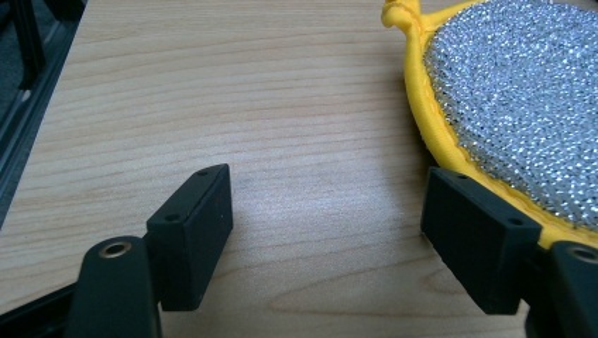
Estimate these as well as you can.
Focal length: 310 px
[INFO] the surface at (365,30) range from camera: 16.4 centimeters
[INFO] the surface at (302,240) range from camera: 10.7 centimeters
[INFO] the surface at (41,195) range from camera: 11.1 centimeters
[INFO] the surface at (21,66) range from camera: 107.0 centimeters
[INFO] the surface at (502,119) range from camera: 10.5 centimeters
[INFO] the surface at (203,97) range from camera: 13.6 centimeters
